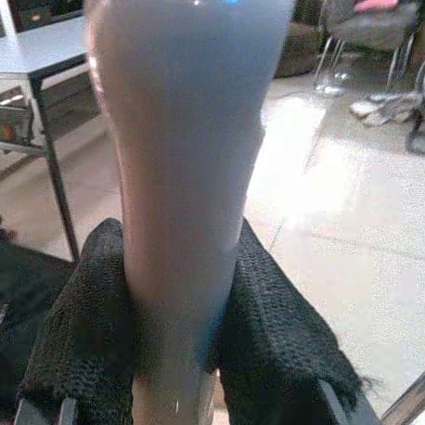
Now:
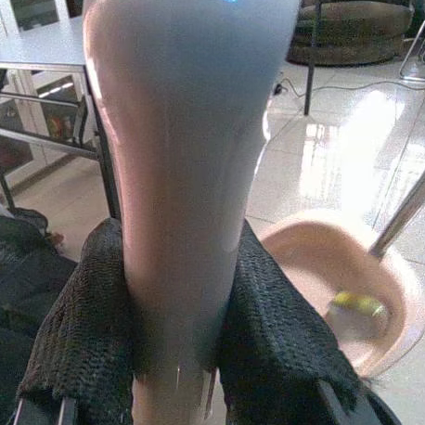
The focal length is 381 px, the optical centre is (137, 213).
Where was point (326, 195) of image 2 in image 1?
[250, 186]
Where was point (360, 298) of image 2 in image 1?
hidden
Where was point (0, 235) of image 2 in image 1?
out of view
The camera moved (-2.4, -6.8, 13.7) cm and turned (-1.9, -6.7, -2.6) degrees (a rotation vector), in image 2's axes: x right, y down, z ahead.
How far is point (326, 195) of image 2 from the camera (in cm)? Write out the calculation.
Match in image 1: (250, 186)
Lens distortion: small
Without the rotation = (250, 186) rotated by (1.9, 6.7, 2.6) degrees = (302, 178)
Parallax in x = 302 − 326 = -24 px
Pixels from centre = 302 − 137 = 165 px
Depth = (focal length × move right − pixels from centre × move ahead) / parallax = (381 × (-2.4) − 165 × 13.7) / (-24) = (-914.4 − 2260.5) / (-24) = -3174.9 / (-24) = 132.3 cm
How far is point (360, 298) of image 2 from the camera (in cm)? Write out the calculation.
Match in image 1: hidden, so can't triangulate
Depth by eye ≈ 56.6 cm
